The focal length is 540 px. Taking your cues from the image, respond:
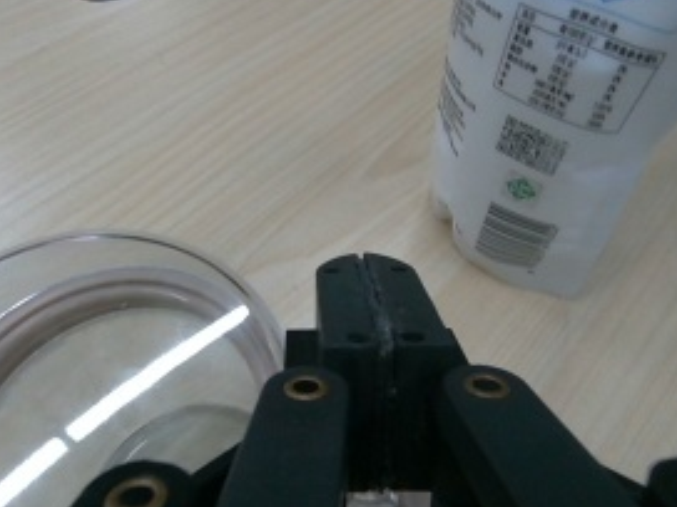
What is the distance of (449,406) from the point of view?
0.071 metres

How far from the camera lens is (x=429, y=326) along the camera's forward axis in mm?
88

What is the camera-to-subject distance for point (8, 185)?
0.863 ft

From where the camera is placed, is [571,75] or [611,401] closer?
[571,75]

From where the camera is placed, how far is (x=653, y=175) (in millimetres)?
270

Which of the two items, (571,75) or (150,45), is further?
(150,45)

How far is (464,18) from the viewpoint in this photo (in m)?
0.167

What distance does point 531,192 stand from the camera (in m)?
0.185

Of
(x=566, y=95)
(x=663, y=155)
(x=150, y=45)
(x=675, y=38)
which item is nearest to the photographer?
(x=675, y=38)

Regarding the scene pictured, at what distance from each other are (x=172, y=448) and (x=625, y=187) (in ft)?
0.577

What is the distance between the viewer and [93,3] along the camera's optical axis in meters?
0.360

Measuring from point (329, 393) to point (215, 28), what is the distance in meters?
0.326

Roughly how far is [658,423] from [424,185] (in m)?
0.138

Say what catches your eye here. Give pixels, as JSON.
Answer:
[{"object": "clear glass", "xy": [41, 374]}]

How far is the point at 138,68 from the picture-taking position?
31.9 centimetres

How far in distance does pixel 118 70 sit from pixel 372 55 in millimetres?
152

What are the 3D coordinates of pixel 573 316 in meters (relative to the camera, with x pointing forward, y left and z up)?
(0.223, -0.096, -0.026)

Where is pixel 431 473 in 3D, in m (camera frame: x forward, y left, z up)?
(0.082, -0.014, -0.034)
